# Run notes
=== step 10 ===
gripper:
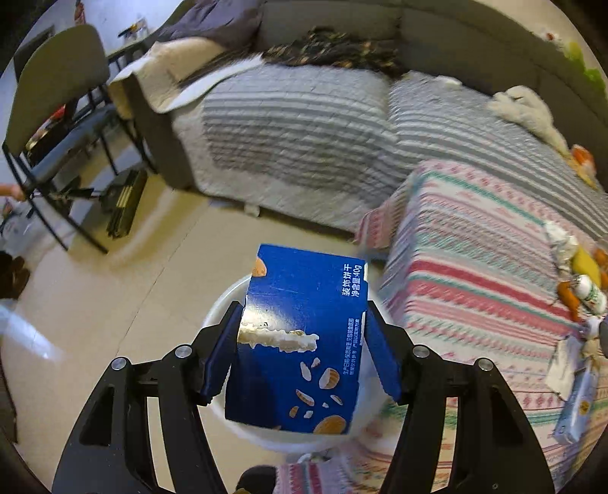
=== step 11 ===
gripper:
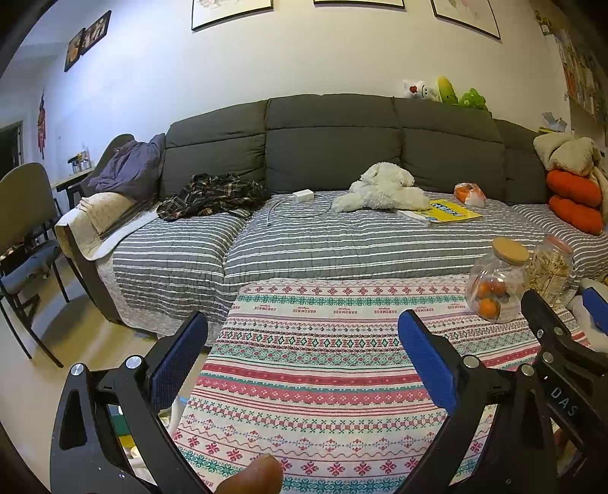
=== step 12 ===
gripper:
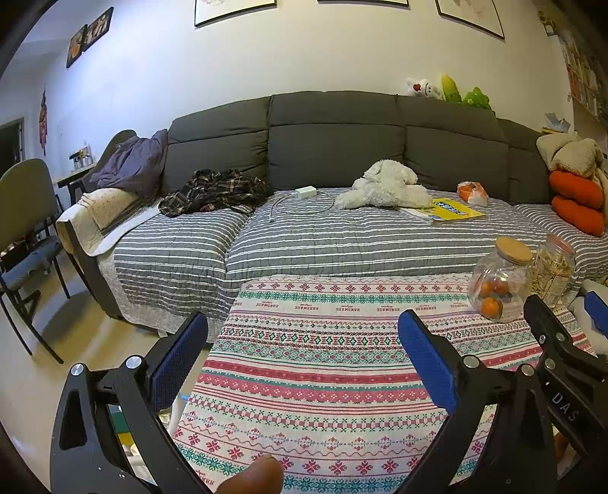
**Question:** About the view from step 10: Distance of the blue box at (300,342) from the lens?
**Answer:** 9.7 cm

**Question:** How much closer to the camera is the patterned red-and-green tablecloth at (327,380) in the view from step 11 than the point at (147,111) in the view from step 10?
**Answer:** 19.2 cm

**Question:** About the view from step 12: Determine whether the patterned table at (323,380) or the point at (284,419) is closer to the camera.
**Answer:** the point at (284,419)

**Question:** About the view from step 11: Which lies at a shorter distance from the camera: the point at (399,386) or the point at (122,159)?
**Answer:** the point at (399,386)

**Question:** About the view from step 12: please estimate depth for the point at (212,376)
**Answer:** 28.1 cm

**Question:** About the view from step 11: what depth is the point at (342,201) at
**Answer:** 68.5 cm

